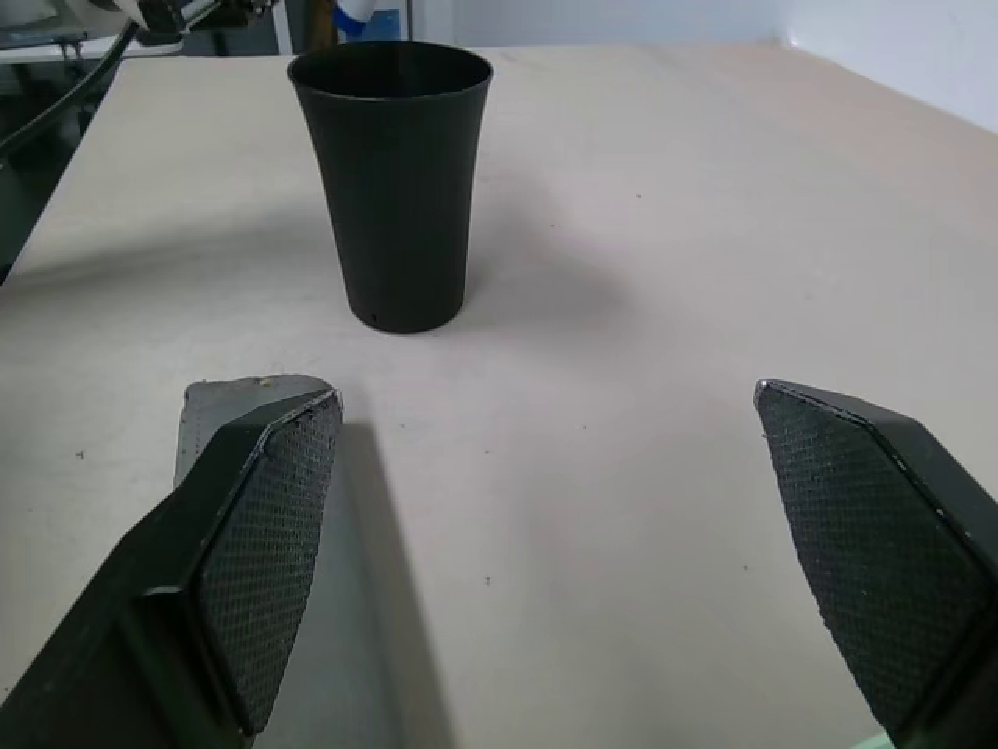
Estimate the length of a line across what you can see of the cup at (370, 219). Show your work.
Actual size ~ 13.1 cm
Edge pixels: (358, 318), (394, 41)
Size in pixels = sqrt((394 - 358)**2 + (318 - 41)**2) = 279 px
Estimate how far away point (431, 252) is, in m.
0.28
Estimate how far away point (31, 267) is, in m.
0.35
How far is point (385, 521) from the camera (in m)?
0.23
